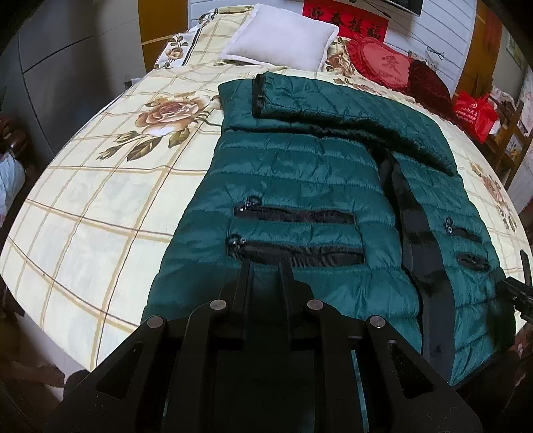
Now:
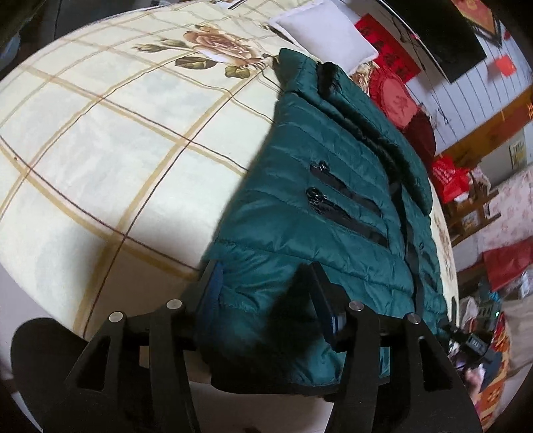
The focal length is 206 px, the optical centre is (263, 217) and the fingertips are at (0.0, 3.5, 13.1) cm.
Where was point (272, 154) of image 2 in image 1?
[188, 218]
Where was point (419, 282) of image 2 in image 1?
[438, 284]
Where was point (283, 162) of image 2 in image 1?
[200, 220]
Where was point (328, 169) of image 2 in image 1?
[260, 202]
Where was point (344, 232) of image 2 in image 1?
[271, 272]
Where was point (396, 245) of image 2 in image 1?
[378, 255]
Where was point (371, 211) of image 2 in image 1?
[332, 224]
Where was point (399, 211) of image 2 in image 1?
[391, 199]
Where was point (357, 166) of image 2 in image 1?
[312, 173]
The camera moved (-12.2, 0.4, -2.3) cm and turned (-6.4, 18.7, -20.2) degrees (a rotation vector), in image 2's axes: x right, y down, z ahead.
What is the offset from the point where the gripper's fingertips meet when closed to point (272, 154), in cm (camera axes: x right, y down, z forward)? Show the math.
In image 1: (188, 218)
Lens distortion: small
With the camera's turn undone = (188, 218) rotated by (6.4, -18.7, 20.2) degrees = (108, 148)
Disparity in x = 108 - 272 = -164 px
Pixels from centre = 108 - 263 = -155 px
Depth = (focal length * move right - pixels from centre * move ahead) / disparity = (206 * (-12.2) - (-155) * (-2.3)) / (-164) = (-2513.2 - 356.5) / (-164) = -2869.7 / (-164) = 17.5 cm
Right of the camera ~ 0.7 cm
Down from the camera ~ -5.6 cm
From the fingertips = (right, down, depth) - fingertips = (0.7, -5.6, 17.5) - (0.0, 3.5, 13.1) = (0.7, -9.1, 4.4) cm
Between the fingers? no
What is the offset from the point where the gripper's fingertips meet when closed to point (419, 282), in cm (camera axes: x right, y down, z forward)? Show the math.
In image 1: (438, 284)
Lens distortion: too large to triangulate
Estimated depth ~ 22.0 cm
Right of the camera ~ 22.2 cm
Down from the camera ~ 9.3 cm
From the fingertips = (right, down, depth) - fingertips = (22.2, 9.3, 22.0) - (0.0, 3.5, 13.1) = (22.2, 5.8, 8.9) cm
Between the fingers? no
